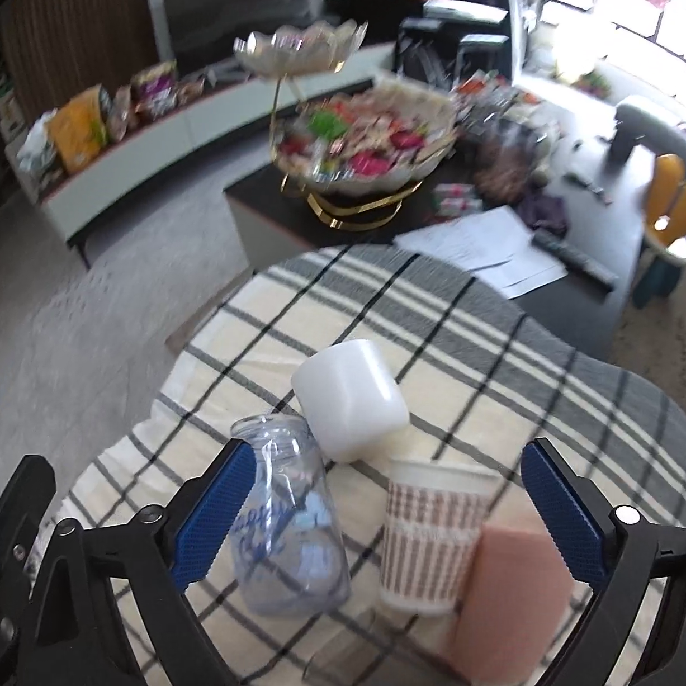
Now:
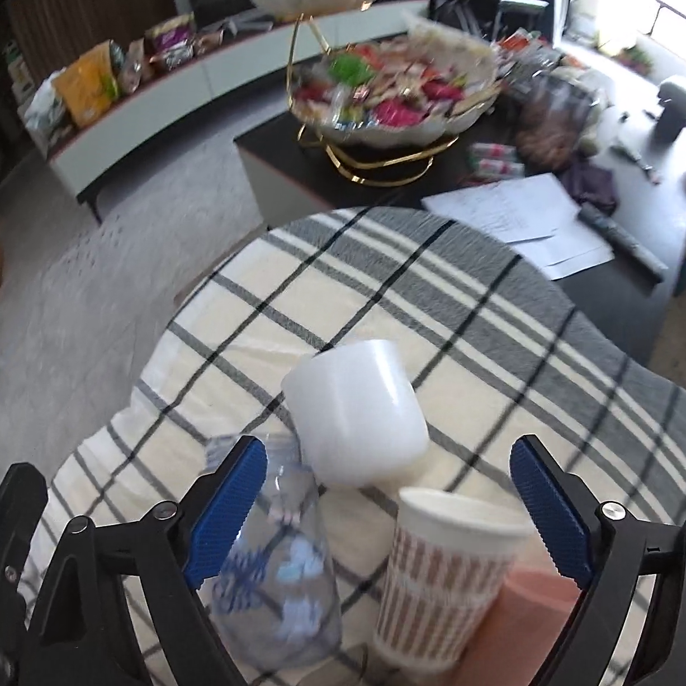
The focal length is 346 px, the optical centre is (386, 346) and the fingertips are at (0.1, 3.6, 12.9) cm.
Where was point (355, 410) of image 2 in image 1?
[351, 392]
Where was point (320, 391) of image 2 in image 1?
[323, 379]
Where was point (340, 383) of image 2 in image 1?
[338, 372]
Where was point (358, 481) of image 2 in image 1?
[358, 451]
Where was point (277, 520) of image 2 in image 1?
[295, 479]
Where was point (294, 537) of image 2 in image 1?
[307, 493]
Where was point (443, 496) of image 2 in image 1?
[425, 459]
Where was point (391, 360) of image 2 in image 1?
[376, 355]
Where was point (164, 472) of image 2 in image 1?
[185, 469]
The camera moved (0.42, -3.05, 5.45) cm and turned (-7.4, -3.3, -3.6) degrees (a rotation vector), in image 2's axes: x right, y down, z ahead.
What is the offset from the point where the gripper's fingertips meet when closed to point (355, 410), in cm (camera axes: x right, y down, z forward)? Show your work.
In image 1: (351, 392)
Lens distortion: small
Corrected for the turn = (351, 392) rotated by (7.4, 3.3, 3.6) degrees = (370, 345)
Parallax in y = 345 - 410 = -65 px
Pixels from centre = 345 - 346 = -1 px
Depth = (focal length * move down - pixels from centre * move ahead) / parallax = (346 * (-3.05) - (-1) * 5.45) / (-65) = (-1055.3 - (-5.45)) / (-65) = -1049.85 / (-65) = 16.2 cm
Right of the camera = (x - centre x) * depth / focal length = (355 - 386) * 16.2 / 346 = -1.5 cm
Down from the camera = (y - centre y) * depth / focal length = (410 - 346) * 16.2 / 346 = 3.0 cm
From the fingertips = (right, down, depth) - fingertips = (-1.5, 3.0, 16.2) - (0.1, 3.6, 12.9) = (-1.6, -0.6, 3.3) cm
Between the fingers? no
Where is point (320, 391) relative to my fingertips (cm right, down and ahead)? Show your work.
In image 1: (323, 379)
Lens distortion: small
Corrected for the turn = (323, 379) rotated by (7.4, 3.3, 3.6) degrees = (343, 331)
Parallax in y = 331 - 391 = -60 px
Pixels from centre = 331 - 346 = -15 px
Depth = (focal length * move down - pixels from centre * move ahead) / parallax = (346 * (-3.05) - (-15) * 5.45) / (-60) = (-1055.3 - (-81.75)) / (-60) = -973.55 / (-60) = 16.2 cm
Right of the camera = (x - centre x) * depth / focal length = (320 - 386) * 16.2 / 346 = -3.1 cm
Down from the camera = (y - centre y) * depth / focal length = (391 - 346) * 16.2 / 346 = 2.1 cm
From the fingertips = (right, down, depth) - fingertips = (-3.1, 2.1, 16.2) - (0.1, 3.6, 12.9) = (-3.2, -1.5, 3.3) cm
Between the fingers? no
